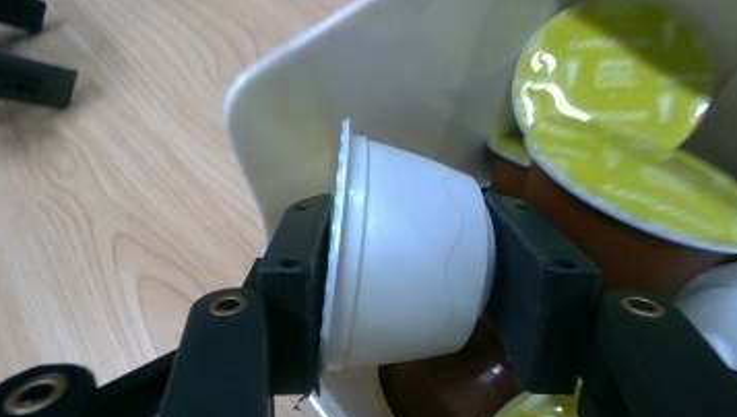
**how far away is the white capsule located at 405,254 from the surface at 314,374
Tell me briefly.**
Looks like 26 millimetres.

